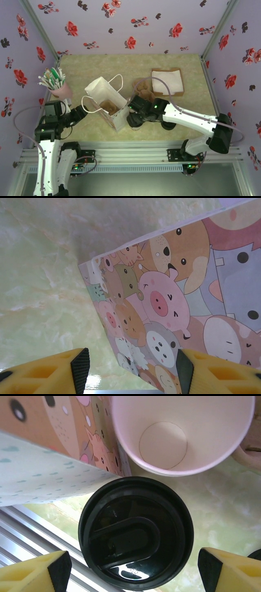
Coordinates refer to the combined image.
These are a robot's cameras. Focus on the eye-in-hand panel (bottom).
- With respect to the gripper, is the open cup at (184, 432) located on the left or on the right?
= right
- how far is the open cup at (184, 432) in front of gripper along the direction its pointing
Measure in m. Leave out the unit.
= 0.15
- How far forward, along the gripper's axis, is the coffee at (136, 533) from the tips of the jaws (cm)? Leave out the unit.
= 2
